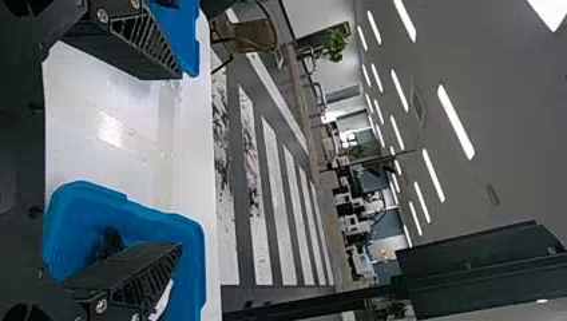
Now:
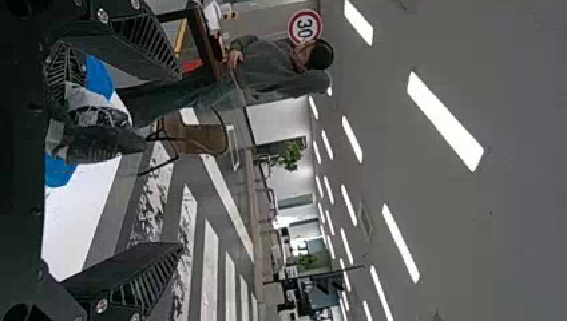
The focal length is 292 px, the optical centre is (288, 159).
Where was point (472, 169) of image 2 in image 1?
[553, 29]
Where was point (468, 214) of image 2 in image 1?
[538, 83]
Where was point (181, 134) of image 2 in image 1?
[231, 33]
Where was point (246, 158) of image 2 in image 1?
[289, 54]
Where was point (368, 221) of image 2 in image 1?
[421, 104]
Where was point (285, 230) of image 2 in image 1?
[334, 124]
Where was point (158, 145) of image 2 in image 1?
[209, 50]
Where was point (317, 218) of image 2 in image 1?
[365, 109]
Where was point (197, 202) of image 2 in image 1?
[252, 102]
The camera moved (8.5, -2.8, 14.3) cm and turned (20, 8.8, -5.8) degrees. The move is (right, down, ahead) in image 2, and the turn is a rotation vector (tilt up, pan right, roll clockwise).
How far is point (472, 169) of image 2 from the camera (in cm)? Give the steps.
In image 1: (553, 29)
Lens distortion: small
With the camera's turn undone = (553, 29) rotated by (-20, -8.8, 5.8) degrees = (472, 166)
Disparity in y = 166 - 169 = -3 px, too small to triangulate
Estimated depth ≈ 242.0 cm
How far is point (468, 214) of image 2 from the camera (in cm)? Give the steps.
In image 1: (538, 83)
Lens distortion: small
With the camera's turn undone = (538, 83) rotated by (-20, -8.8, 5.8) degrees = (467, 210)
Disparity in y = 210 - 214 = -4 px, too small to triangulate
Estimated depth ≈ 264.2 cm
